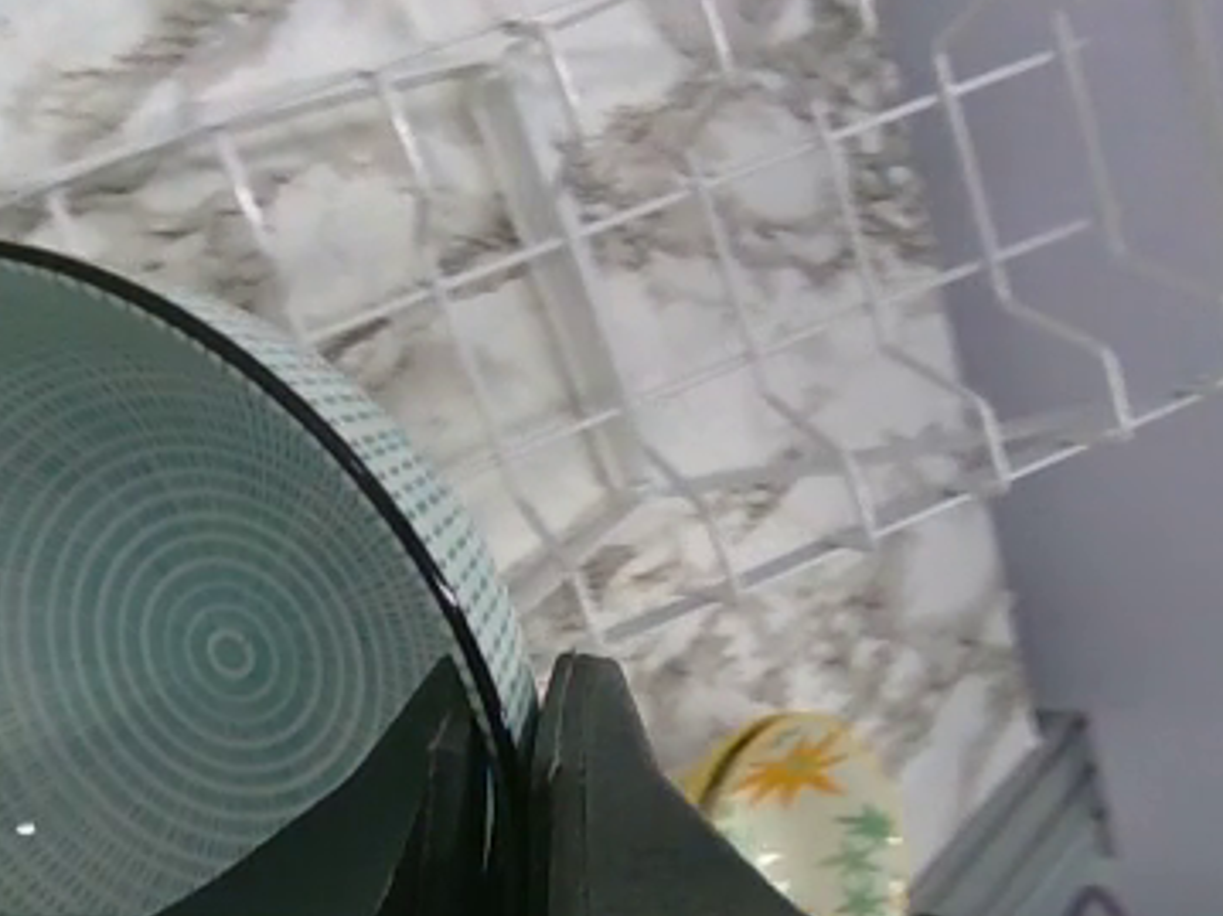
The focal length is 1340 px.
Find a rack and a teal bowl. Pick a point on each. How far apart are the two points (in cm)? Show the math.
Rack: pixel (747, 257), depth ≈ 55.7 cm
Teal bowl: pixel (5, 580), depth ≈ 17.3 cm
Gap across the image ≈ 18.5 cm
Depth gap = 55.7 - 17.3 = 38.4 cm
Total distance = sqrt(gap across the image^2 + depth gap^2) = sqrt(18.5^2 + 38.4^2) = 42.6 cm
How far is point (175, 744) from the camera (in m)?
0.179
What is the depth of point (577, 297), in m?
0.470
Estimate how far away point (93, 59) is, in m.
0.335
